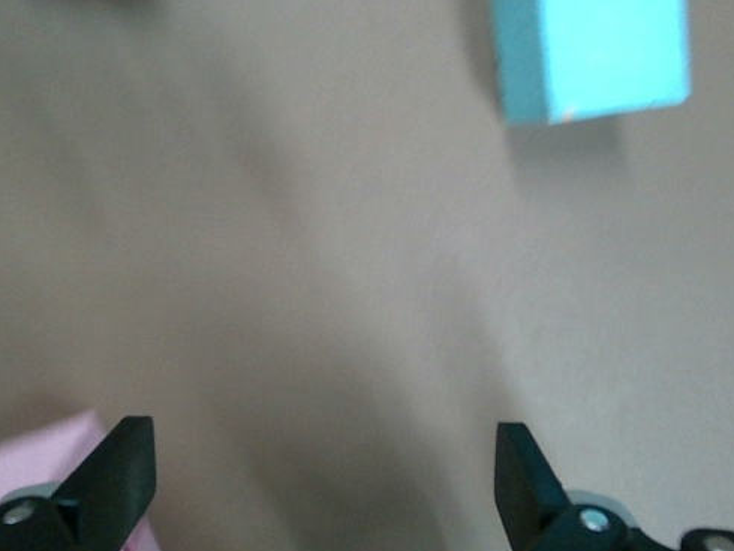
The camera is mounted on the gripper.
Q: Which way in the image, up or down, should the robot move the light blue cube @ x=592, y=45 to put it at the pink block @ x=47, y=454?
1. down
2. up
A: 1
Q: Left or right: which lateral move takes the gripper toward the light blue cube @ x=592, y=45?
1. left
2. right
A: 2
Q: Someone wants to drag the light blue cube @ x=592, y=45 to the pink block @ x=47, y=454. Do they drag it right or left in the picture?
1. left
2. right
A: 1
